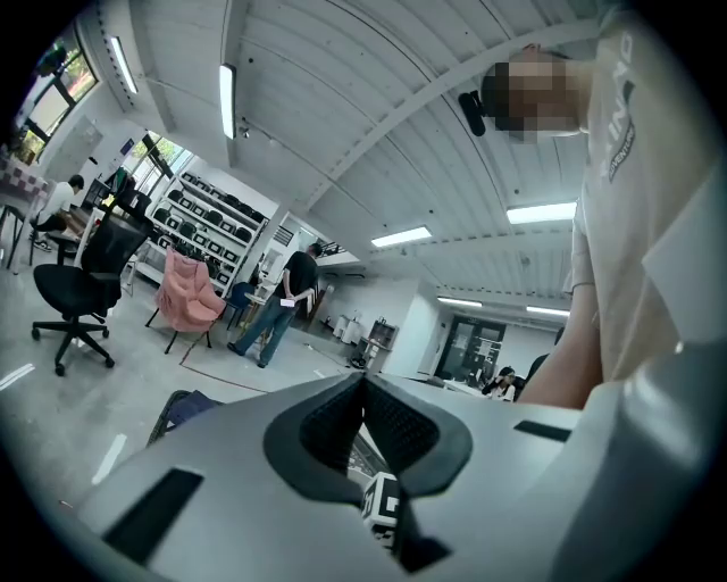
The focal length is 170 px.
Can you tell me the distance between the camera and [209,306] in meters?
1.544

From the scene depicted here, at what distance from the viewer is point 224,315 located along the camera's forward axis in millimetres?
2648

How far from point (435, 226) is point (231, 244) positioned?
3523 millimetres

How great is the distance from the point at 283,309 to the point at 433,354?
492.7 centimetres

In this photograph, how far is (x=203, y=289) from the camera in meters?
1.596

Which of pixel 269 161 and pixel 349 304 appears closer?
pixel 269 161

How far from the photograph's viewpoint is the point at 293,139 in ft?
5.987

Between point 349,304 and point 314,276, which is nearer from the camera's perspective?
point 314,276

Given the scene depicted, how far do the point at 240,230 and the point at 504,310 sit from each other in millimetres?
6342

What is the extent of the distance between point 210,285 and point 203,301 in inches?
9.03

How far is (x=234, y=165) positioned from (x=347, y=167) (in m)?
2.759

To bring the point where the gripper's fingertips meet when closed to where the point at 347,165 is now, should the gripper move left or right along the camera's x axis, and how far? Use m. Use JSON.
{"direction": "left", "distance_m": 0.199}

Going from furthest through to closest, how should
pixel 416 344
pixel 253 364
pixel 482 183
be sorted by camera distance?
pixel 416 344 > pixel 253 364 > pixel 482 183

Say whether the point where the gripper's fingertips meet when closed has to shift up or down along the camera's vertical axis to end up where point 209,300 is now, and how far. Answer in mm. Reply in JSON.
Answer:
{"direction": "down", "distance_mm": 66}

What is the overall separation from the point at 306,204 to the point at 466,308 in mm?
5390

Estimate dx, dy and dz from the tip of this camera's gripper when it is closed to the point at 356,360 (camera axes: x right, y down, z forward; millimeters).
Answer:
(-160, 1732, 4010)

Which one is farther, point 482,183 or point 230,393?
point 482,183

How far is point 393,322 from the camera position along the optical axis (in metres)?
4.533

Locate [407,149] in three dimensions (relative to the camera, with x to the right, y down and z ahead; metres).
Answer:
(0.494, -1.546, 1.532)

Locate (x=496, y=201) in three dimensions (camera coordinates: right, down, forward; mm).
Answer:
(1602, -1053, 1588)

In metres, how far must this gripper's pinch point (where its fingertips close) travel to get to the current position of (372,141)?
2.082

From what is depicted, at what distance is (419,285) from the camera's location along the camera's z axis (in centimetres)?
453.2

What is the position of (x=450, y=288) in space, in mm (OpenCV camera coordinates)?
(2473, -56, 4483)

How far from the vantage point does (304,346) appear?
3.792 meters

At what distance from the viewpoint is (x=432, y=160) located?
60.49 inches

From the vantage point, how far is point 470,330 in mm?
5050

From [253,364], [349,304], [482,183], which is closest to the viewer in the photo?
[482,183]
